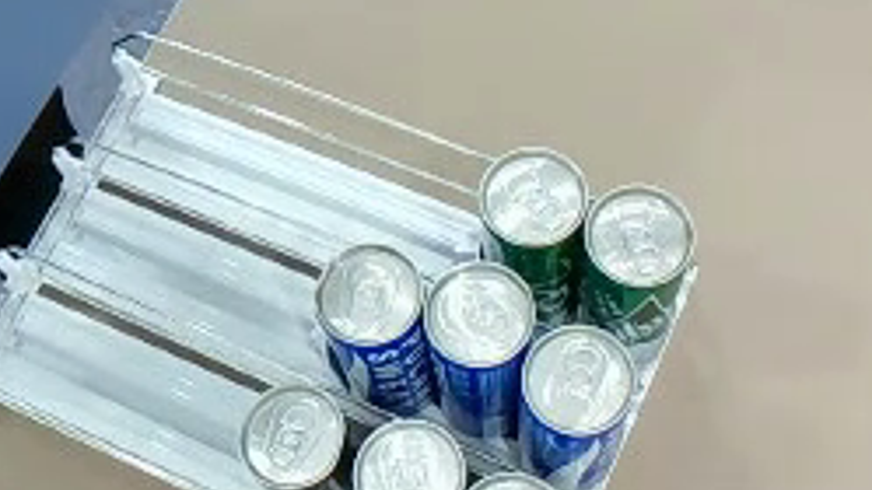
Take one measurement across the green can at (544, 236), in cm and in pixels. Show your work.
Physical size ≈ 4.5 cm
Edges: (485, 236), (579, 236)
Apparent size = 579 − 485 = 94 px
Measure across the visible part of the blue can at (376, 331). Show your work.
Physical size ≈ 4.4 cm
Edges: (327, 337), (421, 326)
Apparent size = √((421 − 327)² + (337 − 326)²) = 95 px
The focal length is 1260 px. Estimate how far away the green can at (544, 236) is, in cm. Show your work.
Depth = focal length × physical size ÷ apparent size = 1260 × 4.5 ÷ 94 = 60.3 cm
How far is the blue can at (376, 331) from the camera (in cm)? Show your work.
Depth = focal length × physical size ÷ apparent size = 1260 × 4.4 ÷ 95 = 58.4 cm
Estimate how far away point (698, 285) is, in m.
0.707
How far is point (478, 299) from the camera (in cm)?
57.6
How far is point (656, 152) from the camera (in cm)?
73.3
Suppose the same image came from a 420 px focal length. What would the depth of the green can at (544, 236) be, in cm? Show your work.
Depth = focal length × physical size ÷ apparent size = 420 × 4.5 ÷ 94 = 20.1 cm
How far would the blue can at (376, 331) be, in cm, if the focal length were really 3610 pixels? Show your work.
Depth = focal length × physical size ÷ apparent size = 3610 × 4.4 ÷ 95 = 167.2 cm
